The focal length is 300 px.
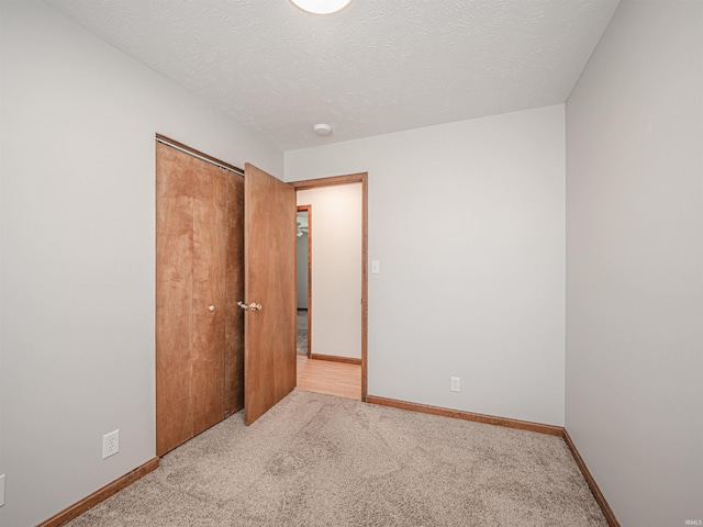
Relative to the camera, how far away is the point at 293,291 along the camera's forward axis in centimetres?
314

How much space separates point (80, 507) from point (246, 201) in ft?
6.51

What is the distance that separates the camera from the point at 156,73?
191cm

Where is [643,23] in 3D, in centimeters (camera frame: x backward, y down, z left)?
(-122, -97, -118)

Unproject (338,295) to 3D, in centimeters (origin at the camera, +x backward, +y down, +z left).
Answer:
(-415, 45, 17)

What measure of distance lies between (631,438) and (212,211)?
9.03ft

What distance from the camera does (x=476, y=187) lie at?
250 centimetres

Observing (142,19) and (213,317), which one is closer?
(142,19)

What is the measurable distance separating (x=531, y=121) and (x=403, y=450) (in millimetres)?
2613

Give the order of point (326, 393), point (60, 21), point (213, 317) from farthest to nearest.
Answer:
point (326, 393), point (213, 317), point (60, 21)

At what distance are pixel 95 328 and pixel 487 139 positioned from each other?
294cm

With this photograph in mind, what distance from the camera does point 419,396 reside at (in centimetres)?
266

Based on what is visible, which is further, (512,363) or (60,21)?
(512,363)

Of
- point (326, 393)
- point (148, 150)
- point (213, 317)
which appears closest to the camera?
point (148, 150)

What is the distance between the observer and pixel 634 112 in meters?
1.30

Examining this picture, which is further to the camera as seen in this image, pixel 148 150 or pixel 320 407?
pixel 320 407

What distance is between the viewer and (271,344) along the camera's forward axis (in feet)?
8.98

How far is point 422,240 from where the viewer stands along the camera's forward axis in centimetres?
266

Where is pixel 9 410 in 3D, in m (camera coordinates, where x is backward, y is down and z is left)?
(-1.28, 0.62, 1.45)

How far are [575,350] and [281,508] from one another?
2.05 meters

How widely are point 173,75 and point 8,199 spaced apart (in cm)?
119

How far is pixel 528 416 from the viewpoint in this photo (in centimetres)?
234

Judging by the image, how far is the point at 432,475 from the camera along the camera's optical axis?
1.81m
